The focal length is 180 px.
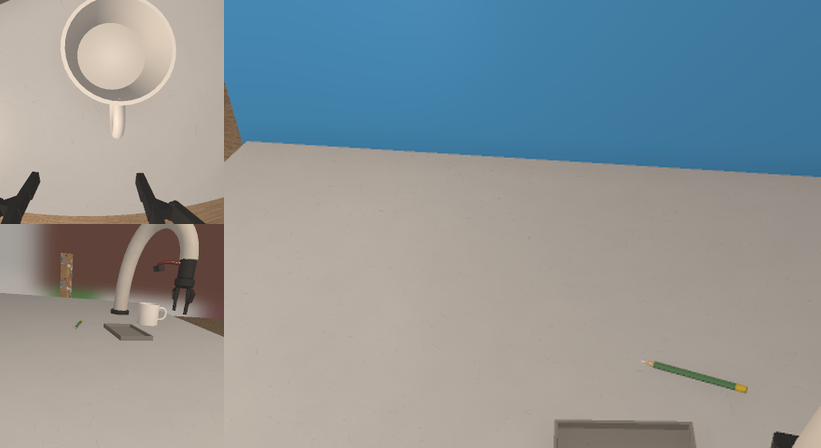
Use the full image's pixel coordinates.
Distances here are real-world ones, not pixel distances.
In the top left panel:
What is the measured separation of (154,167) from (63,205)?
0.472 ft

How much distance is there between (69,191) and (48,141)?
81mm

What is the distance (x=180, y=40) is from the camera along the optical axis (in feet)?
0.637

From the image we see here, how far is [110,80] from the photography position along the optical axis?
7.69 inches

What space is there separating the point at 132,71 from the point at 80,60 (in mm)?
58

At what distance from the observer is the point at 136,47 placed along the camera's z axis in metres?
0.189

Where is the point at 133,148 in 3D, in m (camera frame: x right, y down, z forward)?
(0.027, 0.045, 0.220)

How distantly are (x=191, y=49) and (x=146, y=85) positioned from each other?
0.102 meters

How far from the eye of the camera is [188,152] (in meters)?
0.229

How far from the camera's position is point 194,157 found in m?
0.232

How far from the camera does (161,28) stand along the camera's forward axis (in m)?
0.123

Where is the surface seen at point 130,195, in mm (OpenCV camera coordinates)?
(29, 120, 238)

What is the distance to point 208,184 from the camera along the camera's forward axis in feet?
0.812

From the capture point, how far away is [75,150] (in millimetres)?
215

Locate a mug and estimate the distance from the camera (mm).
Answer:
[117, 52], 189 mm
